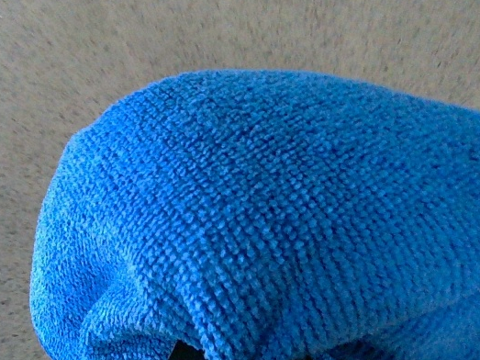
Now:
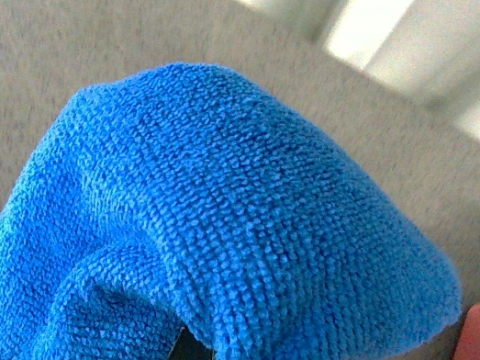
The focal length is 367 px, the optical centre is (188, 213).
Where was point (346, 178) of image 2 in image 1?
moved
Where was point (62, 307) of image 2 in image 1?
moved
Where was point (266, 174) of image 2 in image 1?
moved
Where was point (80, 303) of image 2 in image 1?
moved
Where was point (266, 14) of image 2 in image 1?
out of view
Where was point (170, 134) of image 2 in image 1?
moved
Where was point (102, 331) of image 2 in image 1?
moved
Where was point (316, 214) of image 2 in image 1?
moved
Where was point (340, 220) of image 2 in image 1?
moved
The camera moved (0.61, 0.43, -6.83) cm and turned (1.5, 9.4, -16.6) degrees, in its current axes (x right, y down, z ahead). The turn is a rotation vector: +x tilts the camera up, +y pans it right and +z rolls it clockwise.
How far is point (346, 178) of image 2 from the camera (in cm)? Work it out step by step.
Match in image 1: it moved, so can't triangulate
Depth: about 8.1 cm
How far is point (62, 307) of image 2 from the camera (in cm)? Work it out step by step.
Match in image 1: it moved, so can't triangulate
Depth: about 9.0 cm
